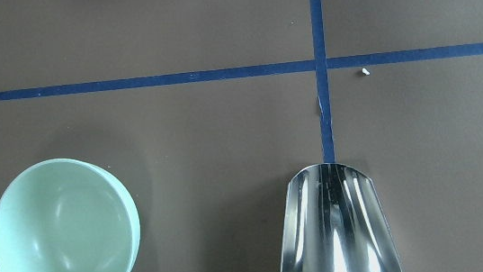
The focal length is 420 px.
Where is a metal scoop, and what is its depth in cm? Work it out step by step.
Position in the image: (339, 261)
Endpoints: (283, 235), (390, 235)
Size in pixels = 390 - 283 = 107 px
True size ≈ 8.8 cm
Depth = focal length × true size / size in pixels = 420 × 8.8 / 107 = 34.5 cm
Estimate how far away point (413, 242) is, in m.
0.356
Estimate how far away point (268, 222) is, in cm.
38.0
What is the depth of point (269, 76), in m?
0.390
